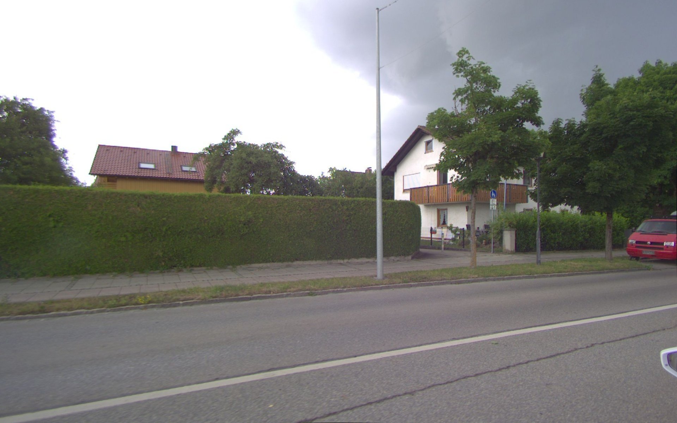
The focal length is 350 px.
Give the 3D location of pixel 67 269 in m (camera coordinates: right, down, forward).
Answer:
(-6.62, 1.30, 8.41)

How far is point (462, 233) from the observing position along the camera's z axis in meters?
21.4

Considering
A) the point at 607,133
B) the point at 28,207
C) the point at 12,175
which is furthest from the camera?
the point at 607,133

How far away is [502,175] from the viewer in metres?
11.0

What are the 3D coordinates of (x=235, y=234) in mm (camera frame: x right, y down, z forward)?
(-3047, 578, 10052)

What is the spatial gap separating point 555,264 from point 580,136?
4.62 metres

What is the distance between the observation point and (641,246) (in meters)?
15.0

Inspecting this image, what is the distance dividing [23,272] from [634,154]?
61.8ft

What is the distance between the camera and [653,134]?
38.8 feet

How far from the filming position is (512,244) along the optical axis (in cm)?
1723

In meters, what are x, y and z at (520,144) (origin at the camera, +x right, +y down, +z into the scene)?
(5.31, -1.99, 10.31)

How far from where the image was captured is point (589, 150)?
13679 mm

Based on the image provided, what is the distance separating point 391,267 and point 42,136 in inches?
596

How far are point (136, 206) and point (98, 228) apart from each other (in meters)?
0.94

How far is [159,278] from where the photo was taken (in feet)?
28.4

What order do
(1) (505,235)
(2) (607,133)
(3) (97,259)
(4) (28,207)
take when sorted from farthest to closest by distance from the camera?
1. (1) (505,235)
2. (2) (607,133)
3. (3) (97,259)
4. (4) (28,207)

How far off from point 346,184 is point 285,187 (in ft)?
68.9

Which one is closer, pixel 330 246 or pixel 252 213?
pixel 252 213

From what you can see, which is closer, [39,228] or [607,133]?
[39,228]

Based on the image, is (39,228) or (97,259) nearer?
(39,228)

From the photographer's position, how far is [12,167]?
11.8 m

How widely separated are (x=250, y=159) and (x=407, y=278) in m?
9.31

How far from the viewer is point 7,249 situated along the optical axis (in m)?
7.75
